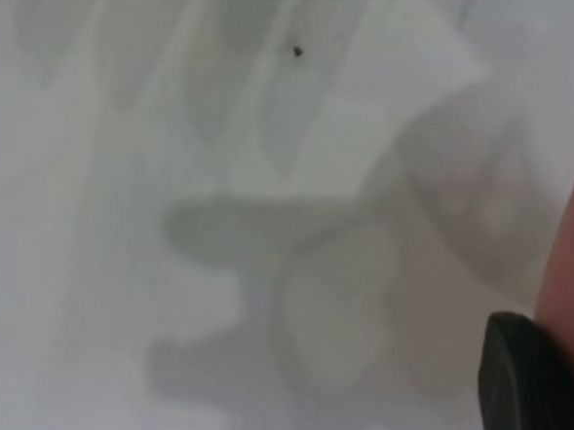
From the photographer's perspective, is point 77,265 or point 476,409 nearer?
point 476,409

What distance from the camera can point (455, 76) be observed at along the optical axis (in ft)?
0.97

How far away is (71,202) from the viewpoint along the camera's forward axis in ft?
0.92

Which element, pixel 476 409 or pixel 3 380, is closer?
pixel 476 409

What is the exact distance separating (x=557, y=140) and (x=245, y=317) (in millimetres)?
179

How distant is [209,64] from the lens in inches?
11.35

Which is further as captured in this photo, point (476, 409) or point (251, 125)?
point (251, 125)

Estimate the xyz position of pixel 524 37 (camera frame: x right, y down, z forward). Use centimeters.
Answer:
(11.9, -8.9, 30.0)

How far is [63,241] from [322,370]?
5.34 inches

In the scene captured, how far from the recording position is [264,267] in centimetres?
28.7

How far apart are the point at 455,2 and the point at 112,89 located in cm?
17.2

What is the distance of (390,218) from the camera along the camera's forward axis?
293mm

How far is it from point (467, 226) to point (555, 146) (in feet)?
0.20

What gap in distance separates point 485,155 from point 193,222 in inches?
5.84

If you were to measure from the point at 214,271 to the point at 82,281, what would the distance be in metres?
0.06

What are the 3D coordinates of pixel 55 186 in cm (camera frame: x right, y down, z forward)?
(-10.7, -1.3, 28.1)

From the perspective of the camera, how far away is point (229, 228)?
0.29 metres

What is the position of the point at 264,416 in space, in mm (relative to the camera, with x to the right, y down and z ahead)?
(-11, 97, 285)

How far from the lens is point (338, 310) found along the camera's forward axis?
0.950 ft

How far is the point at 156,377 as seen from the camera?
0.28 metres

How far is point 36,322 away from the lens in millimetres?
279
